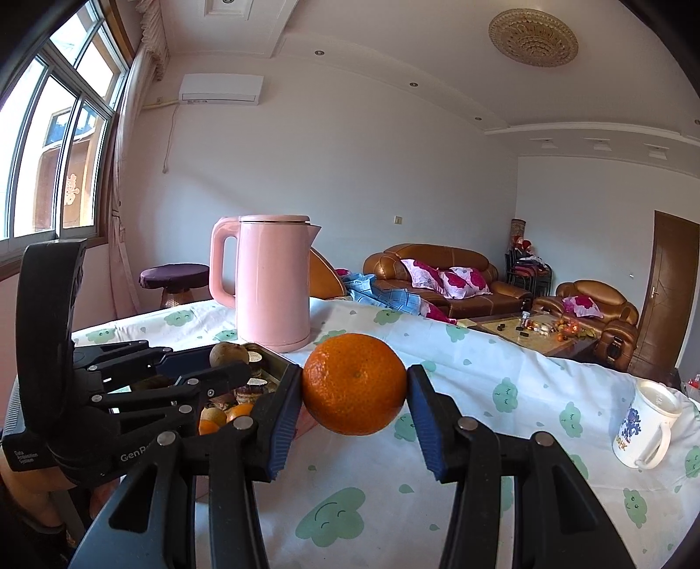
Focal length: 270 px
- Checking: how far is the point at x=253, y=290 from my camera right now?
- 1.4 feet
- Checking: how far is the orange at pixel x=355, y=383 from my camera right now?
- 0.3 feet
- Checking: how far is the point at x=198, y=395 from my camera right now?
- 0.4 feet
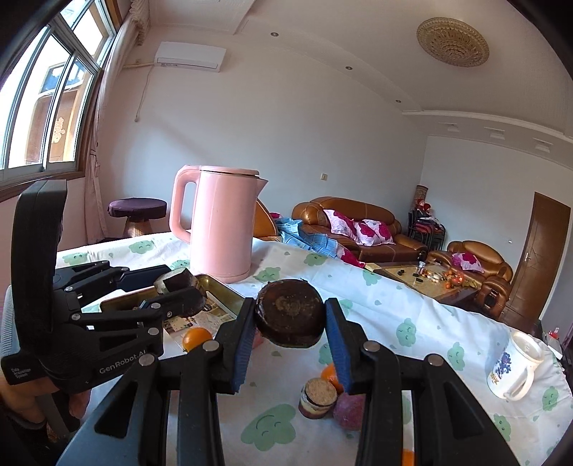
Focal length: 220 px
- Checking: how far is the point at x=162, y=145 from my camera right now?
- 6.3 feet
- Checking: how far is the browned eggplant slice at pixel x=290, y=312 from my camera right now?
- 0.3 feet
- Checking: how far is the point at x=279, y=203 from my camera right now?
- 9.2 feet
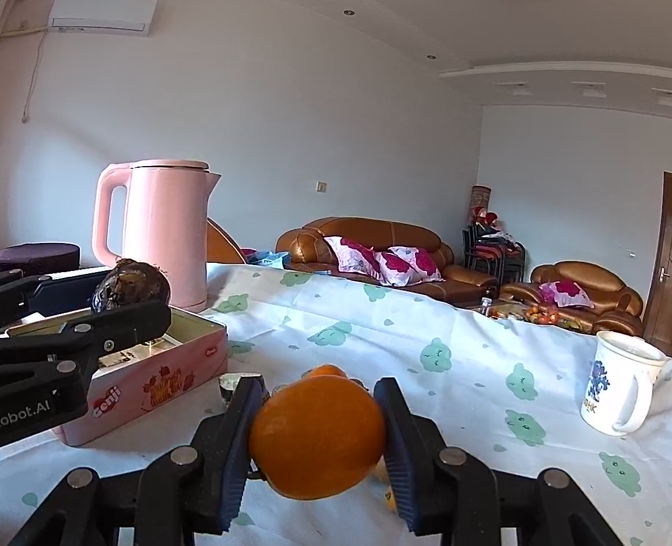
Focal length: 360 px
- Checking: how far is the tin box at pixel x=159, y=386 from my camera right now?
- 0.9 feet
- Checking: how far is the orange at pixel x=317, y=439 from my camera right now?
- 0.3 feet
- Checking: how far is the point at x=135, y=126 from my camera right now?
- 6.9 feet
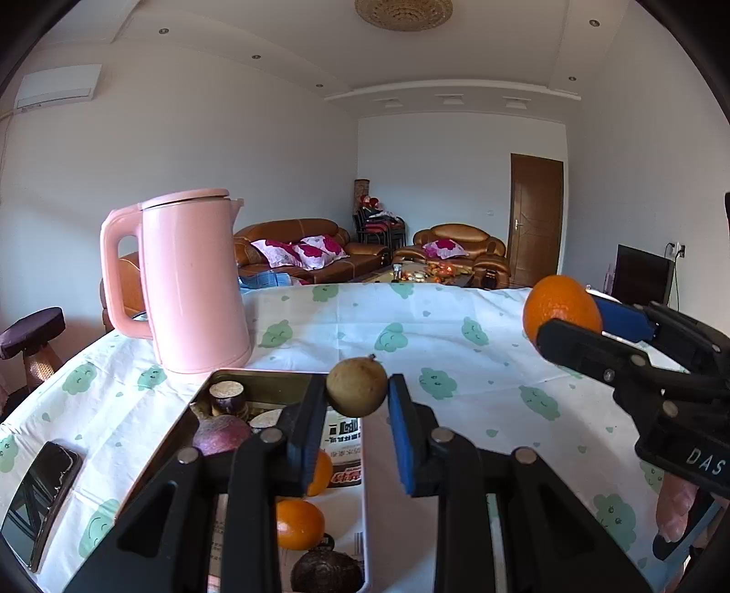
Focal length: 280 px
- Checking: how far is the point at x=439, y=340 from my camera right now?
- 1.3 feet
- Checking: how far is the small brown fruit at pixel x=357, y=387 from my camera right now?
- 0.3 feet
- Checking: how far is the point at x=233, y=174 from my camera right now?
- 8.0 feet
